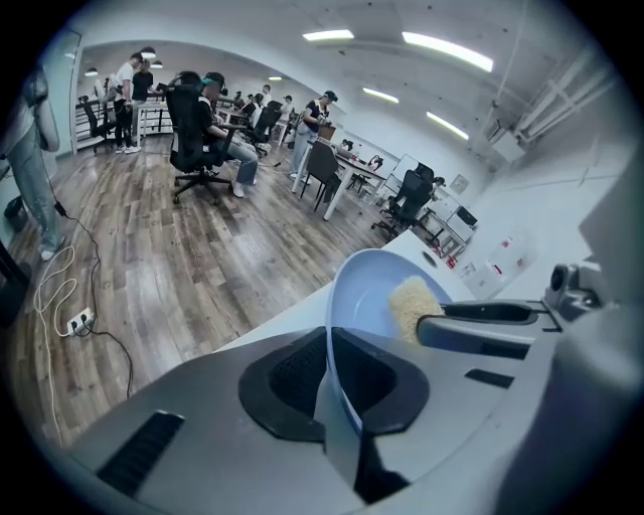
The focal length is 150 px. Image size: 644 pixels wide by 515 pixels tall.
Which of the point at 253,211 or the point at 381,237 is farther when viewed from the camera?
the point at 381,237

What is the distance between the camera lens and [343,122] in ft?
15.415

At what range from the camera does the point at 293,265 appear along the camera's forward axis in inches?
45.73

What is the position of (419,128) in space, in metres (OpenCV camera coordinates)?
(2.853, -3.902, 3.412)

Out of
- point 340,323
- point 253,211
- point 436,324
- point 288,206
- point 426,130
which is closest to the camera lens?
point 436,324

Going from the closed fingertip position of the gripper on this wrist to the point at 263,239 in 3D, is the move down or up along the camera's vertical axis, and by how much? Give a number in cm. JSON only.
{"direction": "up", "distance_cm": 18.0}

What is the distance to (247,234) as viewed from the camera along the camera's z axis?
3.811ft

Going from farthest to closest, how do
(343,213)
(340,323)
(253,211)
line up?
(343,213) → (253,211) → (340,323)

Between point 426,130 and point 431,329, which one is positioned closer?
point 431,329

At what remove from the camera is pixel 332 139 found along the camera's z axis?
17.432 ft

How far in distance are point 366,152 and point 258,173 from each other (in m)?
4.398

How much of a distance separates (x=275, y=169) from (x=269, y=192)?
1.034 meters

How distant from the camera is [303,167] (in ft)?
6.077

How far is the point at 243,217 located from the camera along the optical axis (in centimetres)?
127.7

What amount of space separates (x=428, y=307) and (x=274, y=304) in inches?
35.53

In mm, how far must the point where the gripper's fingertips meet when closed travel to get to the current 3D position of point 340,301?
30

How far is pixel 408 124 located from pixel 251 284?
5.883 meters

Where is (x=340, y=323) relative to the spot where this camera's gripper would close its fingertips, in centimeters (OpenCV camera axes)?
(0.5, 0.9, 2.1)

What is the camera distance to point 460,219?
2089mm

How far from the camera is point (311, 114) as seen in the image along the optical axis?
1.796 m

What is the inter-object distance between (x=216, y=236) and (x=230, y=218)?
265mm

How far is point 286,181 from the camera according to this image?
226.3 cm

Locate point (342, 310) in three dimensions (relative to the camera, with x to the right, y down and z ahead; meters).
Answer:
(0.015, 0.051, 0.136)

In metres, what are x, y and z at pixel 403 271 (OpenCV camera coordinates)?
(0.101, 0.021, 0.187)

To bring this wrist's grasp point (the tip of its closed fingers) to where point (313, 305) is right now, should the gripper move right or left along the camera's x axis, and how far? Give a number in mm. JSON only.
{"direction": "left", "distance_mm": 22}

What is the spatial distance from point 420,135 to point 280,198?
487.4 cm

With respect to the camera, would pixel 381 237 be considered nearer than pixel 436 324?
No
